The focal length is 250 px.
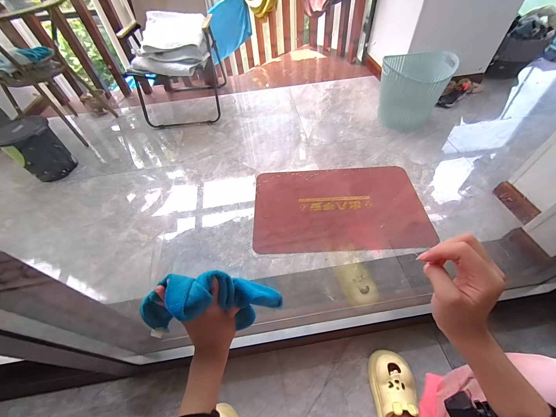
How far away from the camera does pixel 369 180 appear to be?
1274 millimetres

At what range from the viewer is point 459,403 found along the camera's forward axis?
30.0 centimetres

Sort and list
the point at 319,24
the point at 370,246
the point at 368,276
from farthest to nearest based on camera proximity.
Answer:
the point at 319,24 > the point at 370,246 > the point at 368,276

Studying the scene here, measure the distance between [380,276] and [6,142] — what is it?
1.903 meters

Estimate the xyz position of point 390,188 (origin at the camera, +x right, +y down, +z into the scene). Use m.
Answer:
(0.566, -0.101, 1.234)

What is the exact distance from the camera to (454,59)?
1.311 metres

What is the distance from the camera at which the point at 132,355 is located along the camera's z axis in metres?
0.704

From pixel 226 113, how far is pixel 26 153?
1.154m

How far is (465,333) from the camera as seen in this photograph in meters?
0.273

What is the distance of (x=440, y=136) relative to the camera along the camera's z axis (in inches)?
59.91

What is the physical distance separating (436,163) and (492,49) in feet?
3.330

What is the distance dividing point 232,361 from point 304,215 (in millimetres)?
623

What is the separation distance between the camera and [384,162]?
4.442ft

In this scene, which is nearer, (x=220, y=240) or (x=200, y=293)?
(x=200, y=293)

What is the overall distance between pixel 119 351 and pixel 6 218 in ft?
3.758

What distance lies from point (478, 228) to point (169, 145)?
1764 mm

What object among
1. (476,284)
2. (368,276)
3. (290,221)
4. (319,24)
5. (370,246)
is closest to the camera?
(476,284)

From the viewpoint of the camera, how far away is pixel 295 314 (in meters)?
0.885

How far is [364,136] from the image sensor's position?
4.938ft

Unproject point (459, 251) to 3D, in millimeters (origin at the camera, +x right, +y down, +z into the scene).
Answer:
(194, 45, 261)

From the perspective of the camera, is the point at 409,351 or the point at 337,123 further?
the point at 337,123

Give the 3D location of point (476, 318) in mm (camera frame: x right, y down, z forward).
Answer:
(211, 117, 261)

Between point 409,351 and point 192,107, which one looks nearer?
point 409,351
